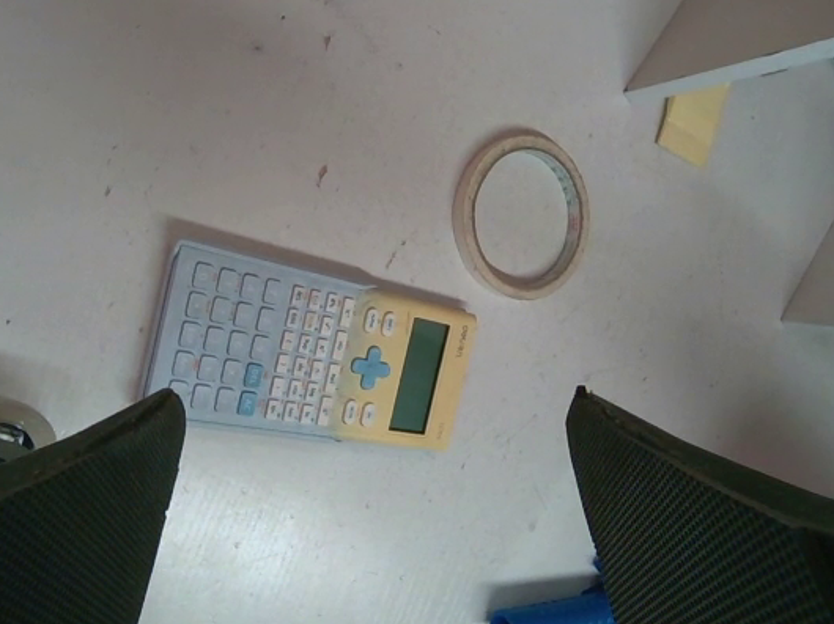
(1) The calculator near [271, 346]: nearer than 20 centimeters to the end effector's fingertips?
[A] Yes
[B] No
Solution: A
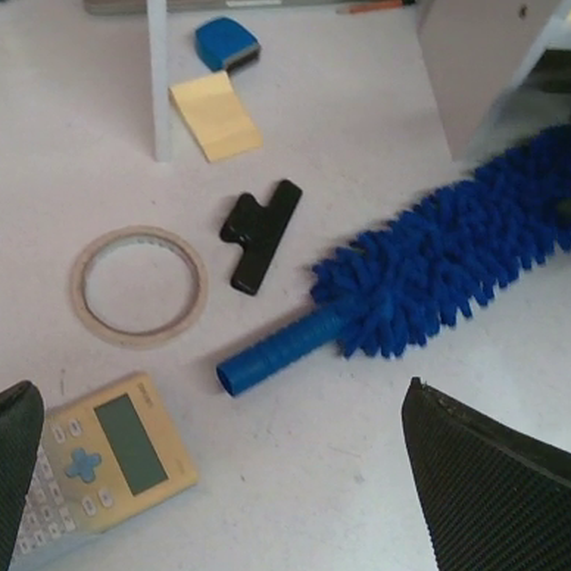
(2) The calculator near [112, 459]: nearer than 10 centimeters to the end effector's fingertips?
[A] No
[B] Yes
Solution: A
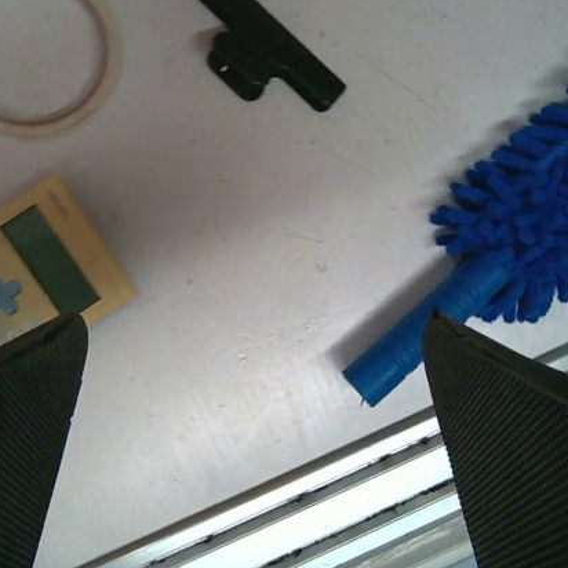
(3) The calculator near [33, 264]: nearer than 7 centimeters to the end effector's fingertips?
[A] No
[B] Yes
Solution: A
